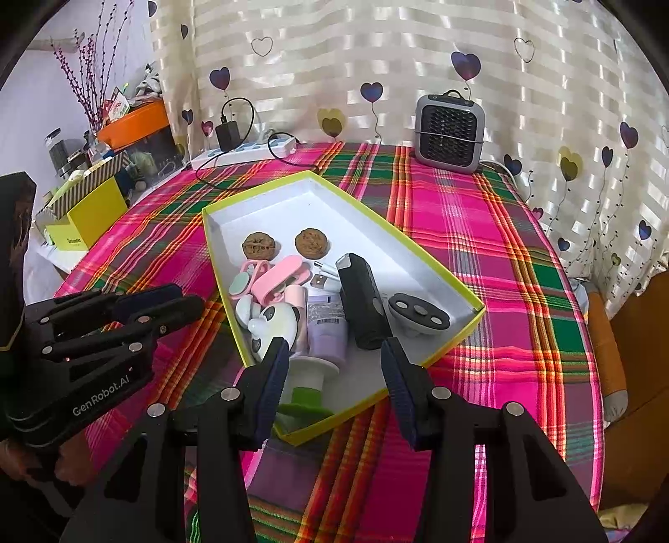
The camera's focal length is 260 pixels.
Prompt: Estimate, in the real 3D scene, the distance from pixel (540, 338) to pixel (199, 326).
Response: 29.3cm

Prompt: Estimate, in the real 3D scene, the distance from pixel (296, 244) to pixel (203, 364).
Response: 13.5cm

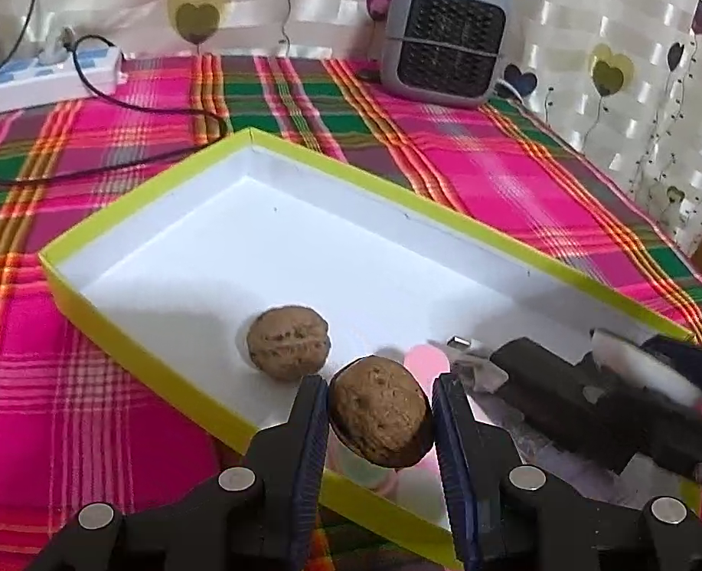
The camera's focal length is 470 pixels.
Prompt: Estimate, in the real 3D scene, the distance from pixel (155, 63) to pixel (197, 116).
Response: 15.2cm

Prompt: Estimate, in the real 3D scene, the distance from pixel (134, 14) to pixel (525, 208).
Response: 42.5cm

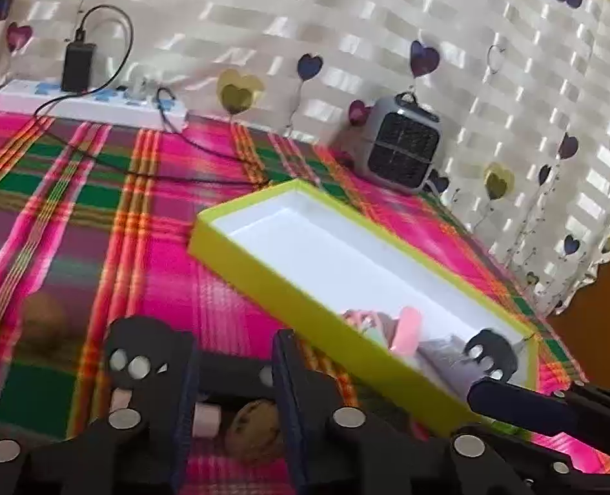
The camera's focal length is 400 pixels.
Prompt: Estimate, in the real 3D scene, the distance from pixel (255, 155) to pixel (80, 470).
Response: 48.7cm

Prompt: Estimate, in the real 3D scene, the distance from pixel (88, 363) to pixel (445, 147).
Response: 68.0cm

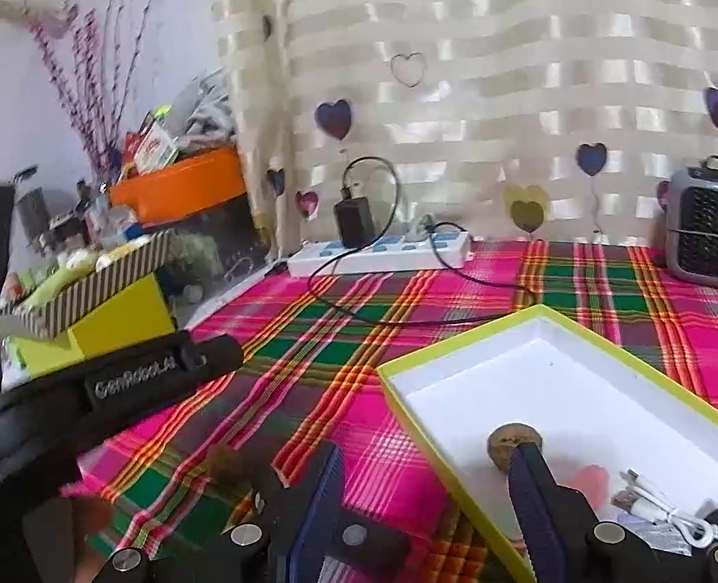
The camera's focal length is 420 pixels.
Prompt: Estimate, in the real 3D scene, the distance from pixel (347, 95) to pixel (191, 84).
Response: 27.3cm

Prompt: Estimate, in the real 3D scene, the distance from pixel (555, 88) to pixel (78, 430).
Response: 55.3cm

